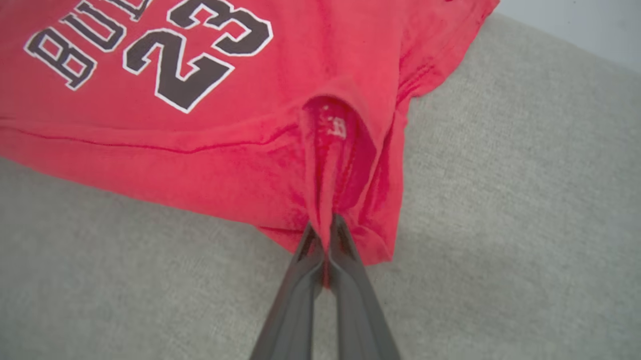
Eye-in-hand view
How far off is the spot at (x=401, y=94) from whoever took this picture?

161 mm.

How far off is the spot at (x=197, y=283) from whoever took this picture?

138 mm.

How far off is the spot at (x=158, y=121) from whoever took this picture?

156 mm.

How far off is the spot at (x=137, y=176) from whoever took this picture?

145 mm.

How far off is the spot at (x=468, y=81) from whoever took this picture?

174 mm.

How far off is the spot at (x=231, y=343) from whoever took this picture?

131 mm.

